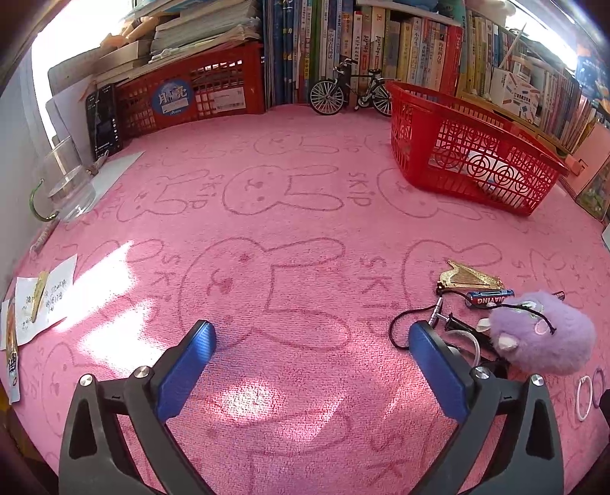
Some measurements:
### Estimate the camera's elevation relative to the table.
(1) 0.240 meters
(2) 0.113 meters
(2)

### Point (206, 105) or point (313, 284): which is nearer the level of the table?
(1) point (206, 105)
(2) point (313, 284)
(2)

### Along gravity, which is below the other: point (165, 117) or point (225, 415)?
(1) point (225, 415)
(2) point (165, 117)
(1)

